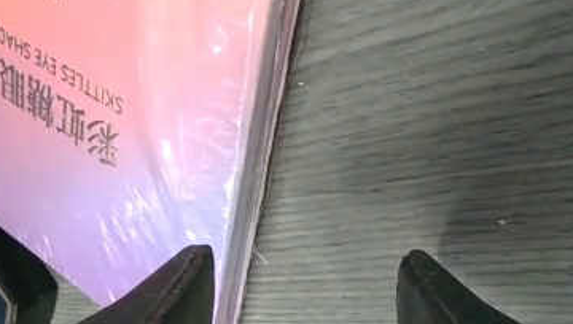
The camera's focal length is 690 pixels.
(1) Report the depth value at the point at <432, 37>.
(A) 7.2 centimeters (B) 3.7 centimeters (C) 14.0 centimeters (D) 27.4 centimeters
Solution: (C) 14.0 centimeters
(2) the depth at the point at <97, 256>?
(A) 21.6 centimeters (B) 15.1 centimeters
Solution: (A) 21.6 centimeters
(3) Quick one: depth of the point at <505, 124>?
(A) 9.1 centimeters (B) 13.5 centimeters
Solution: (B) 13.5 centimeters
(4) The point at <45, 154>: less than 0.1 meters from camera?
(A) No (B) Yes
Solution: (A) No
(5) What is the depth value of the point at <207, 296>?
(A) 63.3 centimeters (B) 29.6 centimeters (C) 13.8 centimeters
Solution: (C) 13.8 centimeters
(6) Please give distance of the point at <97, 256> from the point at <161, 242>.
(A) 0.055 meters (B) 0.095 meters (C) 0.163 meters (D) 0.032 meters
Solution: (D) 0.032 meters
